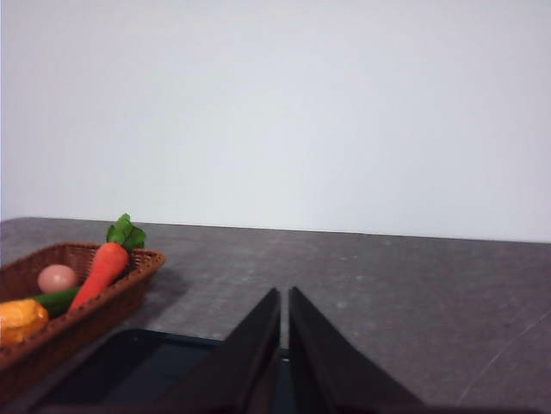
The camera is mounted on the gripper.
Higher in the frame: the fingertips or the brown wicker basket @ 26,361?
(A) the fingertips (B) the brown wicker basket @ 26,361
(A) the fingertips
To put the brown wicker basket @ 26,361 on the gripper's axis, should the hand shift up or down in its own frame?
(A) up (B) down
(B) down
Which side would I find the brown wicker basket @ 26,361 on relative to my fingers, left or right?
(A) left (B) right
(A) left
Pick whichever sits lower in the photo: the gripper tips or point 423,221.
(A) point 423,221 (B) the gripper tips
(B) the gripper tips
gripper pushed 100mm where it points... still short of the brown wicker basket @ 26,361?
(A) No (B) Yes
(B) Yes
